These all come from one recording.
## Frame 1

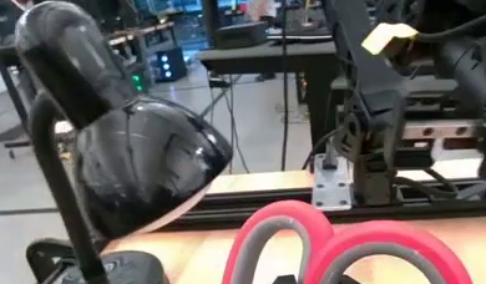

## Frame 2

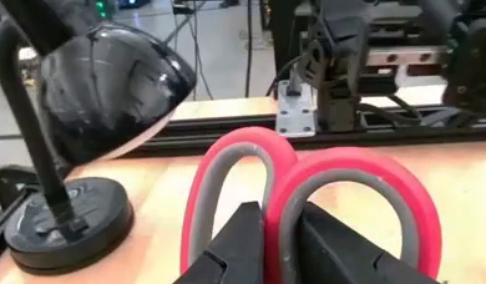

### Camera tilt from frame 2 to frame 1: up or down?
up

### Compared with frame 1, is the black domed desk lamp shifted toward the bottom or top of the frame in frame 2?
top

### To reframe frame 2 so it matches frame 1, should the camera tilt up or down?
up

